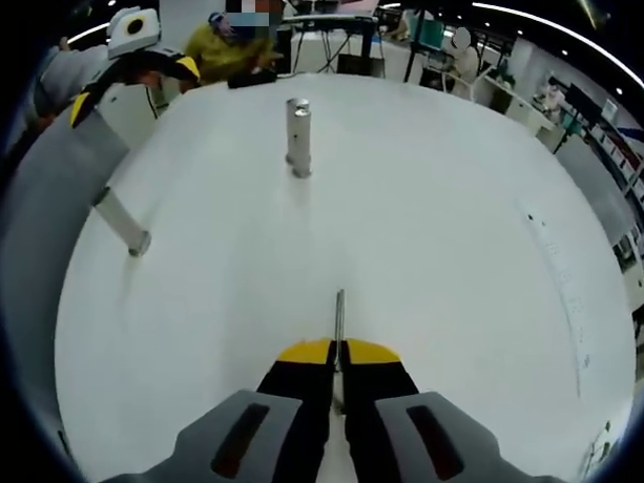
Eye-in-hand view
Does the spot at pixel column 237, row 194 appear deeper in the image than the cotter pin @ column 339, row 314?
yes
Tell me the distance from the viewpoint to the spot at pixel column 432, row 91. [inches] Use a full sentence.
Along the camera's viewing axis, the spot at pixel column 432, row 91 is 17.9 inches out.
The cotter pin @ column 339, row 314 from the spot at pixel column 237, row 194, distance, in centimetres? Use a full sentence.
The cotter pin @ column 339, row 314 and the spot at pixel column 237, row 194 sit about 13.4 centimetres from each other.
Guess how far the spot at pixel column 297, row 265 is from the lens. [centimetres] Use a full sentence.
The camera sees the spot at pixel column 297, row 265 at a depth of 15.1 centimetres.
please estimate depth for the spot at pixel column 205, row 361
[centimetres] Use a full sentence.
Along the camera's viewing axis, the spot at pixel column 205, row 361 is 10.9 centimetres out.
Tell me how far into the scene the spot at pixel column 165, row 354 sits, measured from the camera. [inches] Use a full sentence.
From the lens, the spot at pixel column 165, row 354 is about 4.2 inches away.
